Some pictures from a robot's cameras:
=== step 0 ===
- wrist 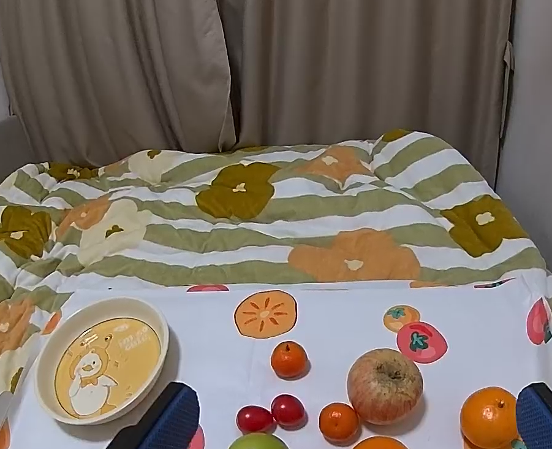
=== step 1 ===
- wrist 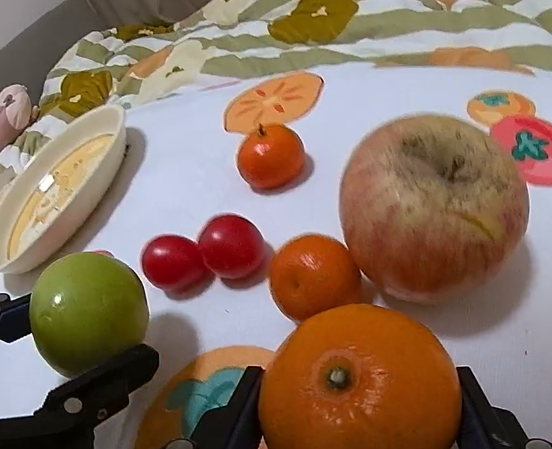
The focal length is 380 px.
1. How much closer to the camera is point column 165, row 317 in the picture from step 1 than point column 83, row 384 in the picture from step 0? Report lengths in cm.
20.3 cm
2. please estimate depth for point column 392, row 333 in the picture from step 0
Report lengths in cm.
40.9 cm
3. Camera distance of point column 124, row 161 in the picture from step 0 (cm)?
149.3 cm
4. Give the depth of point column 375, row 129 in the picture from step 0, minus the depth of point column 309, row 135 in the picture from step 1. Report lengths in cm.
116.2 cm
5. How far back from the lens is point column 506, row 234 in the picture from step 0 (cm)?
75.4 cm
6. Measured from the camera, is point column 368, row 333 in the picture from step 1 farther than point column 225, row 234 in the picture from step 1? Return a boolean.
false
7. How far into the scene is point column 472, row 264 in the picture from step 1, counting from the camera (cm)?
10.1 cm
